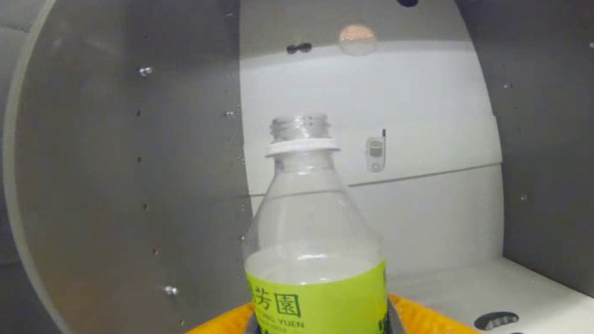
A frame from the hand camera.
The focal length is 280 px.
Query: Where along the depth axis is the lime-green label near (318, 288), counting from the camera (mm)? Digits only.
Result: 84
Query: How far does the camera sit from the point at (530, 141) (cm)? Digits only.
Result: 24.6
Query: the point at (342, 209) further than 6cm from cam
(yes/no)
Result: Yes.
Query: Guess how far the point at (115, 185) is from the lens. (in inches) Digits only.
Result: 5.4
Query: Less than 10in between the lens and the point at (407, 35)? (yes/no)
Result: No.
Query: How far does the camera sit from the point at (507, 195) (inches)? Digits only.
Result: 12.2
